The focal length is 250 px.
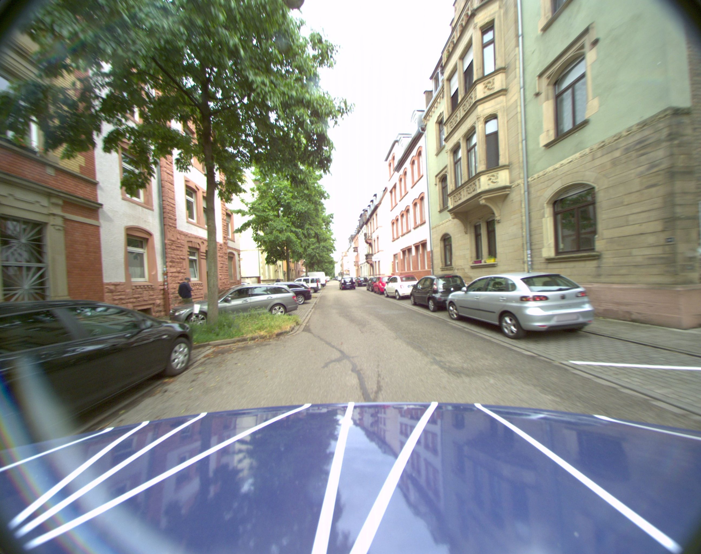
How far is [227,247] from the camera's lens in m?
18.4

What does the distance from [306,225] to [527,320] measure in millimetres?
17938

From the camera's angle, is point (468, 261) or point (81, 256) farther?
point (468, 261)

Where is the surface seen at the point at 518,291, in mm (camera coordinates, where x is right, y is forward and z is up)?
(3613, 5333, -245)

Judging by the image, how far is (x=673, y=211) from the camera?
5087 mm

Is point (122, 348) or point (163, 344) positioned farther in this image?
point (163, 344)

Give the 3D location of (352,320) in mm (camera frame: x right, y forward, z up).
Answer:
(14, 9569, -1582)

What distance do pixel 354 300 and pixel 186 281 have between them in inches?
398

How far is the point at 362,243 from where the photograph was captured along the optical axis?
53.4 metres

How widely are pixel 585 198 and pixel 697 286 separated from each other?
5315 millimetres

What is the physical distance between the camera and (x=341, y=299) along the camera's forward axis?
18809 millimetres

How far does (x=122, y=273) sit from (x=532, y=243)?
49.6 feet

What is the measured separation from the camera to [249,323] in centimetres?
801

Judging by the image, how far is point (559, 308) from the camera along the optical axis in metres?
4.94

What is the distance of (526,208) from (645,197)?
3.29 m

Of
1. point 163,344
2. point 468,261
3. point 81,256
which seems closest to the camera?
point 163,344

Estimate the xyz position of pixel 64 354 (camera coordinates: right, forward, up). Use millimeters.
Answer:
(-3106, 2658, -804)

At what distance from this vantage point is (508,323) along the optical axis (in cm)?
547

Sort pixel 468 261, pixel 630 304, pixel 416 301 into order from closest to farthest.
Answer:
pixel 630 304 < pixel 416 301 < pixel 468 261

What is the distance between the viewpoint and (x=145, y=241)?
35.2 feet

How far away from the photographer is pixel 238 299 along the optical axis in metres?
10.3

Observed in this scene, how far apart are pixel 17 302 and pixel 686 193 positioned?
1566 centimetres

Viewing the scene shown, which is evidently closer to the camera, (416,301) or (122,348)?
(122,348)
